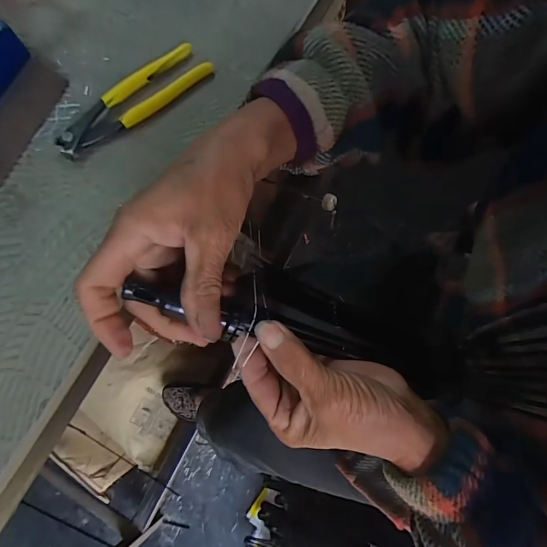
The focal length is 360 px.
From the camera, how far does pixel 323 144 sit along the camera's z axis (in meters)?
0.237

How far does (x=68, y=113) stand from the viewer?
0.369 meters

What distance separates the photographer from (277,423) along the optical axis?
0.711 ft

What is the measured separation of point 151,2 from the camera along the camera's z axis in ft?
1.378

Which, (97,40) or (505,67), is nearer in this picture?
(505,67)

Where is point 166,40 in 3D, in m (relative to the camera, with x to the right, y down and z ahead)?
(-0.118, -0.258, 0.398)

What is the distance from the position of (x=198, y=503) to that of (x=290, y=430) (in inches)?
36.83

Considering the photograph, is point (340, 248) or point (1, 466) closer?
point (1, 466)

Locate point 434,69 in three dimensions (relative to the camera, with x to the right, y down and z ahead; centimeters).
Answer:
(11.0, -14.0, 24.6)

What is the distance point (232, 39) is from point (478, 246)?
1.049ft

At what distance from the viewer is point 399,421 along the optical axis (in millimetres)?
203

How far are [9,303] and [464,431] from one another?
0.351 metres

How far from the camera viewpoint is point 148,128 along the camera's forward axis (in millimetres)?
348

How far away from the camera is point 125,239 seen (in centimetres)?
17.3

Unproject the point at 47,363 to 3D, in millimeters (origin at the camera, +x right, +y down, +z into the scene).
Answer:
(-175, 69, 277)

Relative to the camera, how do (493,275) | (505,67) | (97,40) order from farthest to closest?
1. (97,40)
2. (493,275)
3. (505,67)

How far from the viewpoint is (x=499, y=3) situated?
203 mm

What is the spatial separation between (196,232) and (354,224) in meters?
1.062

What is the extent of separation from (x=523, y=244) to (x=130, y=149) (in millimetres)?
330

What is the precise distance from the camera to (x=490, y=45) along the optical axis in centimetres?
21.2

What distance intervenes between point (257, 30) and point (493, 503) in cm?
44.6

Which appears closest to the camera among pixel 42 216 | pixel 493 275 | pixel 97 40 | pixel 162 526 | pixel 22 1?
pixel 493 275

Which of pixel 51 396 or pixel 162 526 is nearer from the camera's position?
pixel 51 396
